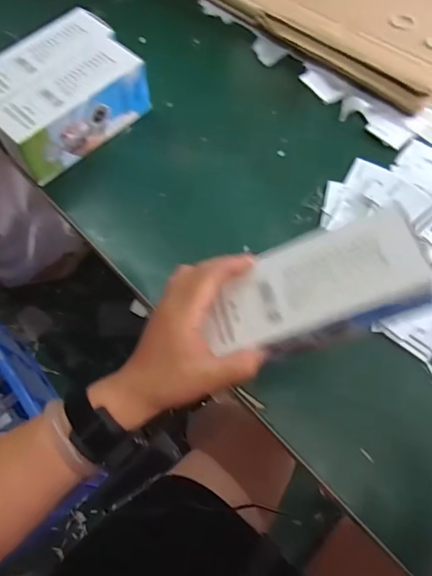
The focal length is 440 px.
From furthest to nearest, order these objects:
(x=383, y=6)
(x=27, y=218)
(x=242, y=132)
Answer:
(x=27, y=218)
(x=383, y=6)
(x=242, y=132)

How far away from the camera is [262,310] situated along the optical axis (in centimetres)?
35.0

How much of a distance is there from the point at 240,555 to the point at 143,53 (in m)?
0.653

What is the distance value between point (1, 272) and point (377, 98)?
92.9 cm

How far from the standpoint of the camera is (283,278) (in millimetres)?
352

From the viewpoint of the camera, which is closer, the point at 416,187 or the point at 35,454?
the point at 35,454

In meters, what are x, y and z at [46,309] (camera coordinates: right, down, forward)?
(-0.491, 0.061, 1.229)

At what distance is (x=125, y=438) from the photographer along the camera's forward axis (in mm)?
348

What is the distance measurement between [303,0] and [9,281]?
918mm

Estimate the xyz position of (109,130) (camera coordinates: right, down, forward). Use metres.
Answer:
(-0.135, -0.199, 0.543)

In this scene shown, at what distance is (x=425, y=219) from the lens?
48.1 cm

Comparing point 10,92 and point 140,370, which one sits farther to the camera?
point 10,92

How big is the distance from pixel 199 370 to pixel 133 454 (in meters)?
0.091

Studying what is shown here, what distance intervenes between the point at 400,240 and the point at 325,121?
30.0cm

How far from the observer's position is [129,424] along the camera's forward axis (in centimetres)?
34.1

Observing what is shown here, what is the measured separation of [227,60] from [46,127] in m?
0.286

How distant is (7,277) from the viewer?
1097mm

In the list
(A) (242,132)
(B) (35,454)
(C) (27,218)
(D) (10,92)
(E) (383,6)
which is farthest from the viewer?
(C) (27,218)

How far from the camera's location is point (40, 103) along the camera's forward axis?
478mm

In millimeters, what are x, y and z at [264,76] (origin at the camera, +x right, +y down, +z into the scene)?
(63, -282, 590)

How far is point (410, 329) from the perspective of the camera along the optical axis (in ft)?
1.437

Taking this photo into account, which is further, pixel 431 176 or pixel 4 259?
pixel 4 259

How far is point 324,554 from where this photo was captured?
55.7 centimetres
